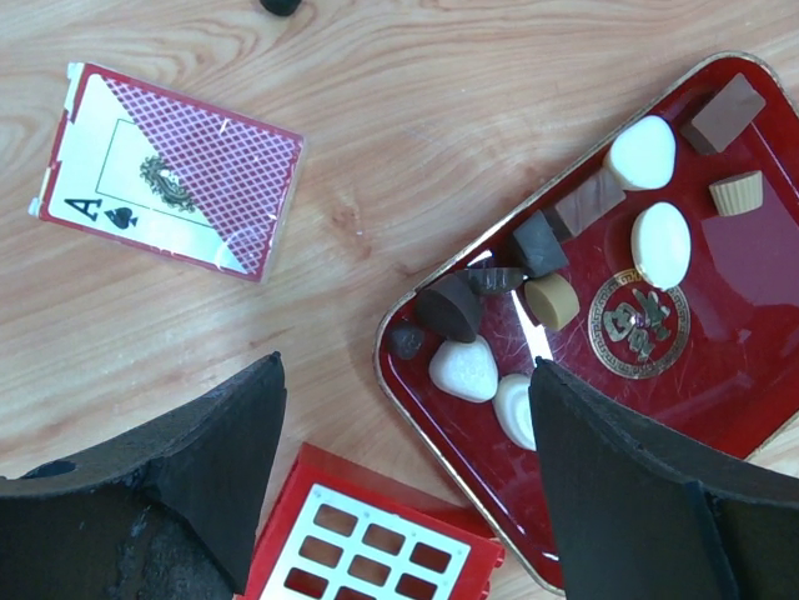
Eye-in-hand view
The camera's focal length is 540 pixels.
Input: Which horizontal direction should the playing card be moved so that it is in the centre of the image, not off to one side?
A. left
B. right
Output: B. right
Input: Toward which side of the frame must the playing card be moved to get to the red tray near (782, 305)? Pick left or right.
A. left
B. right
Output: B. right
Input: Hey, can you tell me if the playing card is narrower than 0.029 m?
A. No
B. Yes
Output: A. No
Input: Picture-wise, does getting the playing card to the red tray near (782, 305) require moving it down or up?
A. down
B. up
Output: A. down
